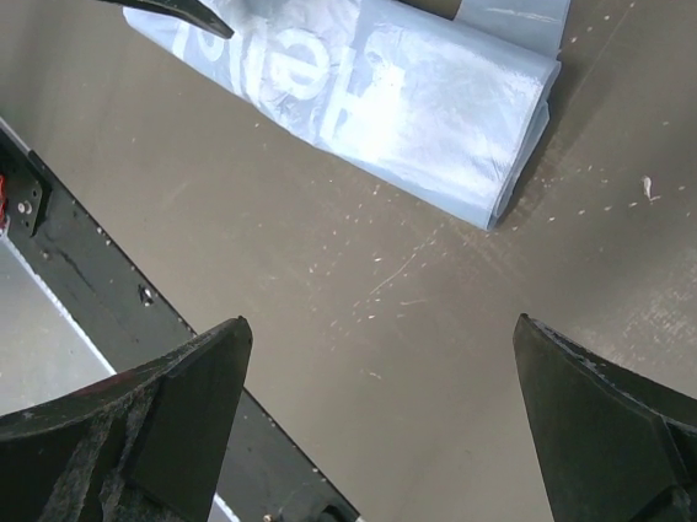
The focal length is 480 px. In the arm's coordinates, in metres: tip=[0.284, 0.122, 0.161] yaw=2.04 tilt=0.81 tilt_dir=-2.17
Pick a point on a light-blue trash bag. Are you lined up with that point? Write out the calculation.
Light-blue trash bag: pixel (433, 105)
Where the gripper would land if lowered vertically: (501, 255)
Gap right in the picture ≈ -0.037 m
Gap up in the picture ≈ 0.085 m
Picture right, in the arm's axes = (cos(yaw), sin(yaw)) = (cos(2.04), sin(2.04)) = (-0.452, 0.892)
Picture up, in the arm's axes = (-sin(yaw), cos(yaw)) = (-0.892, -0.452)
Move = gap right × picture right + gap up × picture up = -0.037 × (-0.452, 0.892) + 0.085 × (-0.892, -0.452) = (-0.059, -0.071) m
Goal = tip + move = (0.284, 0.122) + (-0.059, -0.071) = (0.225, 0.051) m
Length of the move = √((-0.059)² + (-0.071)²) = 0.092 m
Lined up (within 0.02 m)? 0.092 ≥ 0.02, so no
